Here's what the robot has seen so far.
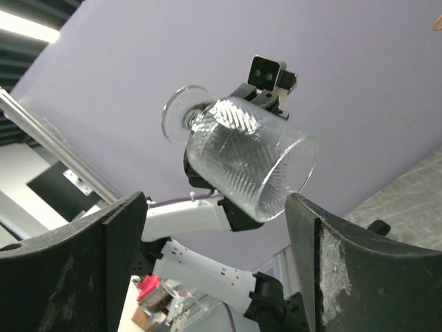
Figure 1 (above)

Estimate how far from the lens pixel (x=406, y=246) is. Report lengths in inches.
About 3.0 in.
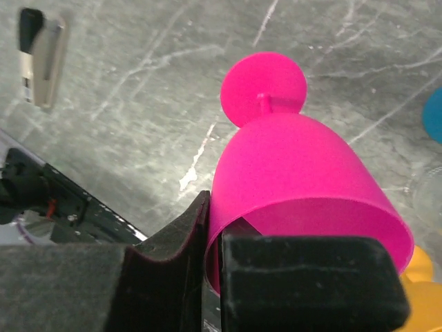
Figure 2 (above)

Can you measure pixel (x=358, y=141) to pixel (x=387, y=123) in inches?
About 1.5 in.
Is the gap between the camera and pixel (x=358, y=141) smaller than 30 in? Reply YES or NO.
YES.
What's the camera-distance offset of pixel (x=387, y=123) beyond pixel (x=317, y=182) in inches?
About 9.2 in.
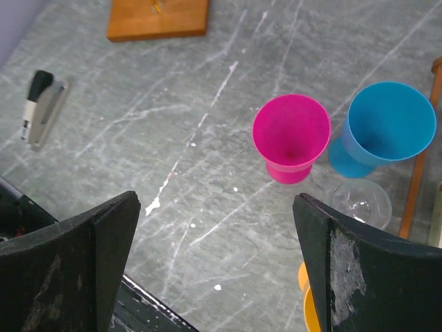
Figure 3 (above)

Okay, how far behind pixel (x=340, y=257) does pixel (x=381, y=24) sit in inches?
About 14.6 in.
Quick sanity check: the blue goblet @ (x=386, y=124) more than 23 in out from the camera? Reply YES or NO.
NO.
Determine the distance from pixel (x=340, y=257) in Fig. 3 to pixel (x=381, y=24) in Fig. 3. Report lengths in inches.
About 20.3 in.
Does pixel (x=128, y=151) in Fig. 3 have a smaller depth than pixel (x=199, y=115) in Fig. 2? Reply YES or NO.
NO.
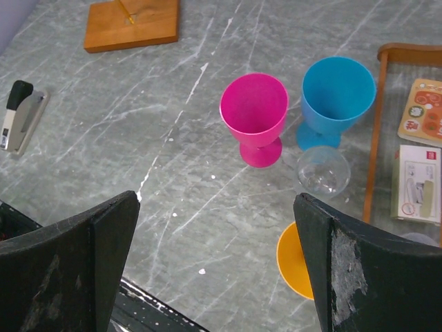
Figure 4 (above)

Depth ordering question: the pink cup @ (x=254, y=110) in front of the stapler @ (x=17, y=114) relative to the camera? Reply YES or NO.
YES.
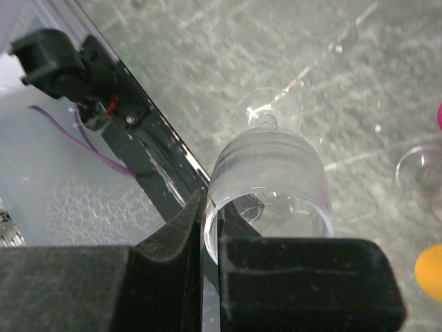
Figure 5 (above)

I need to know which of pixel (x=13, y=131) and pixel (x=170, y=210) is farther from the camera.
Pixel (x=13, y=131).
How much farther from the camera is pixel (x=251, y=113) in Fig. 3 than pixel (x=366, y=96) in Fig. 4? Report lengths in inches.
6.0 in.
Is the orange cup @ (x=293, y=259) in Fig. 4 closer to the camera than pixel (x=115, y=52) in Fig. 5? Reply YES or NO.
YES.
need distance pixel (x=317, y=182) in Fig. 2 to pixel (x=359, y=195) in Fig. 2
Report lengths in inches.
About 0.6 in.
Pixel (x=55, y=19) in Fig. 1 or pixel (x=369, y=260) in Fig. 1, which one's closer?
Pixel (x=369, y=260) in Fig. 1.
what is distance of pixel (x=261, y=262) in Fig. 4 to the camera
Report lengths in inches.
About 17.1 in.
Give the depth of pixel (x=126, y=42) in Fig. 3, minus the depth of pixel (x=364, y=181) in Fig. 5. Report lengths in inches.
8.7 in.
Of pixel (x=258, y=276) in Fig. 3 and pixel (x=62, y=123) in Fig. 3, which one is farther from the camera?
Pixel (x=62, y=123) in Fig. 3.
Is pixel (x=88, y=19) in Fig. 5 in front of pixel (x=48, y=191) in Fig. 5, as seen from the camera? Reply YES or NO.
YES.
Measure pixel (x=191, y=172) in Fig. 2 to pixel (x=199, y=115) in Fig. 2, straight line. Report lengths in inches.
About 3.4 in.
